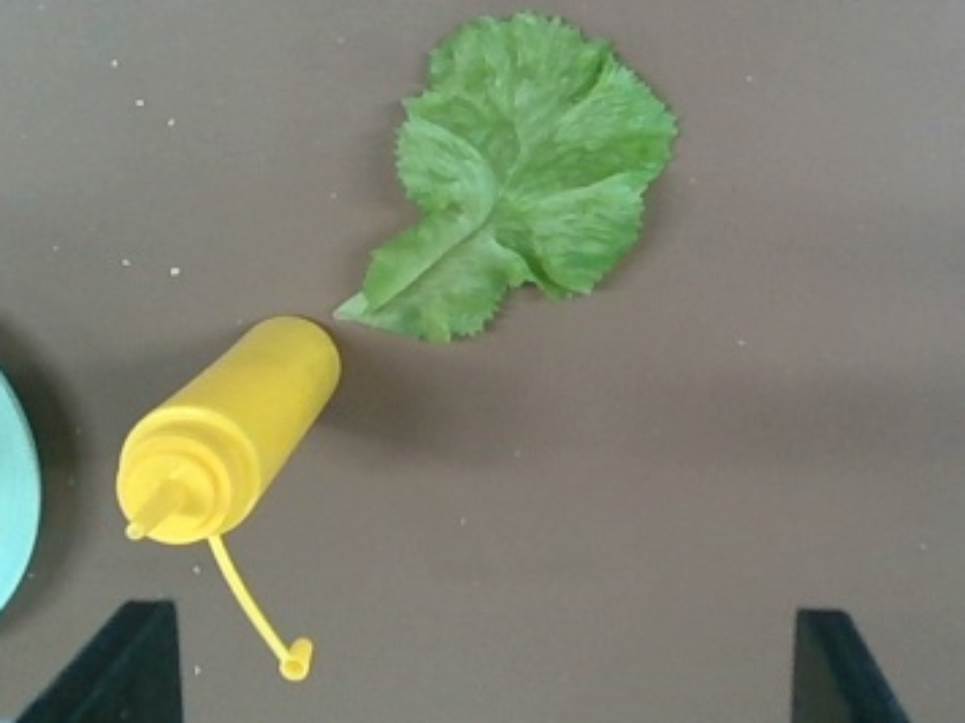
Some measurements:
Quick check: is the green lettuce leaf more than 200 mm away from the fingertips on the gripper, as the crow flies? (Y/N)
Y

Looking at this image, would you say the yellow squeeze bottle sits within 300 mm of the gripper's fingertips in a direct line? (Y/N)
Y

